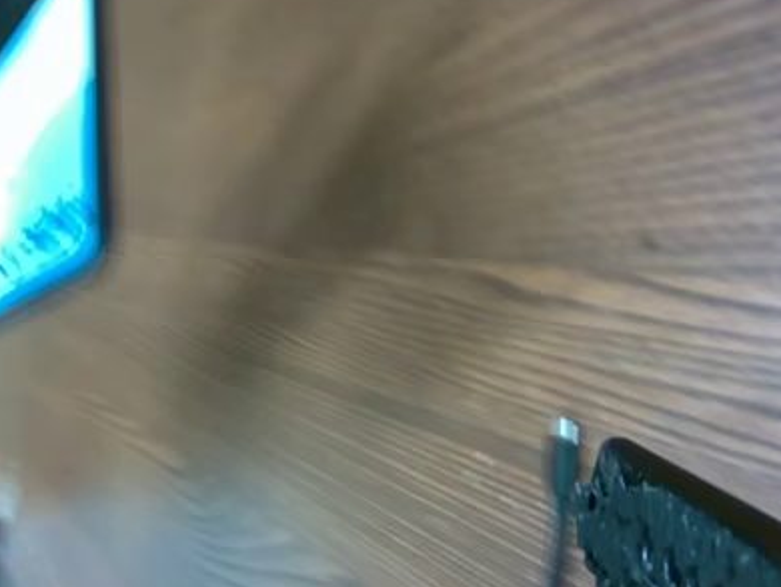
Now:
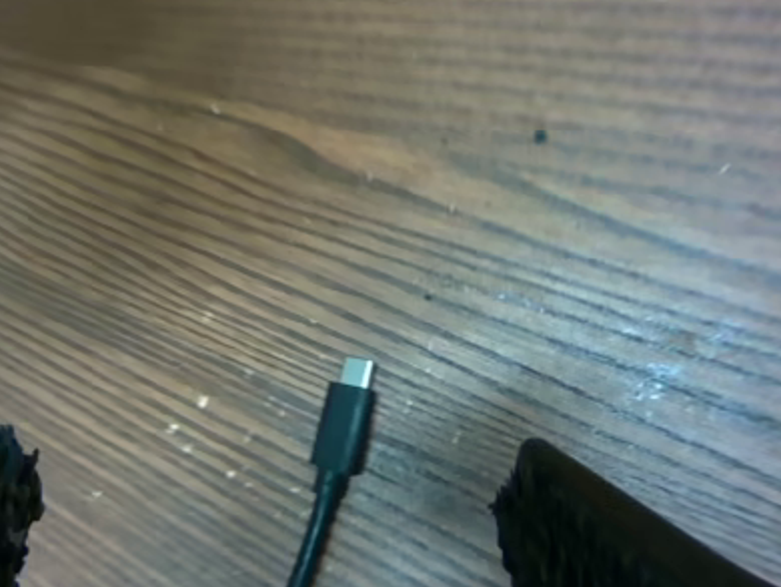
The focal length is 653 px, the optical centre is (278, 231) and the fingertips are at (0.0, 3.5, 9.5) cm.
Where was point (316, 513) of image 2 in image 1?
[557, 519]
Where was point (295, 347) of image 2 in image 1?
[523, 414]
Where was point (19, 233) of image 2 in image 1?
[360, 367]
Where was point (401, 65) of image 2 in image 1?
[550, 211]
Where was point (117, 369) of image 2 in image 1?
[430, 443]
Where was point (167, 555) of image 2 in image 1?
[480, 552]
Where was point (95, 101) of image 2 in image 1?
[380, 273]
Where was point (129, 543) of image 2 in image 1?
[460, 548]
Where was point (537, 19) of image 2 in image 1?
[631, 155]
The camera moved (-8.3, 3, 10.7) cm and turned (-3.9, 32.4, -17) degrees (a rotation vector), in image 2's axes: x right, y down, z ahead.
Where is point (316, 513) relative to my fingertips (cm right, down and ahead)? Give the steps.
Same point in image 1: (557, 519)
Lens distortion: small
With the camera's turn undone = (557, 519) rotated by (3.9, -32.4, 17) degrees = (91, 468)
Parallax in x = 91 - 316 = -225 px
Pixels from centre = 91 - 278 = -187 px
Depth = (focal length * move right - pixels from centre * move ahead) / parallax = (653 * (-8.3) - (-187) * 10.7) / (-225) = (-5419.9 - (-2000.9)) / (-225) = -3419 / (-225) = 15.2 cm
Right of the camera = (x - centre x) * depth / focal length = (316 - 278) * 15.2 / 653 = 0.9 cm
Down from the camera = (y - centre y) * depth / focal length = (513 - 231) * 15.2 / 653 = 6.6 cm
Offset = (right, down, depth) - fingertips = (0.9, 6.6, 15.2) - (0.0, 3.5, 9.5) = (0.9, 3.1, 5.7) cm
Between the fingers? no
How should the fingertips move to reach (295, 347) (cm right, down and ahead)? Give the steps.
Same point in image 1: (523, 414)
Lens distortion: small
With the camera's turn undone = (523, 414) rotated by (3.9, -32.4, 17) degrees = (90, 369)
Parallax in x = 90 - 295 = -205 px
Pixels from centre = 90 - 278 = -188 px
Depth = (focal length * move right - pixels from centre * move ahead) / parallax = (653 * (-8.3) - (-188) * 10.7) / (-205) = (-5419.9 - (-2011.6)) / (-205) = -3408.3 / (-205) = 16.6 cm
Right of the camera = (x - centre x) * depth / focal length = (295 - 278) * 16.6 / 653 = 0.4 cm
Down from the camera = (y - centre y) * depth / focal length = (347 - 231) * 16.6 / 653 = 2.9 cm
Offset = (right, down, depth) - fingertips = (0.4, 2.9, 16.6) - (0.0, 3.5, 9.5) = (0.4, -0.6, 7.1) cm
Between the fingers? no
